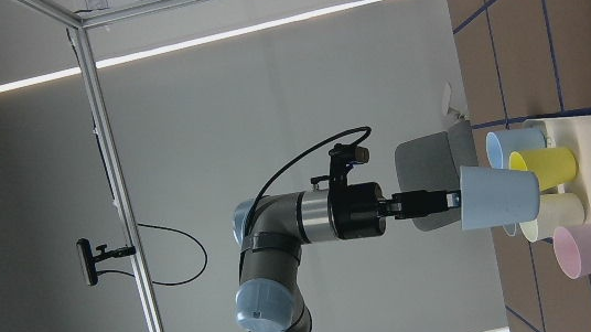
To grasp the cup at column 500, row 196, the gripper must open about 10 centimetres.
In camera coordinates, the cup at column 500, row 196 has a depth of 65 centimetres.
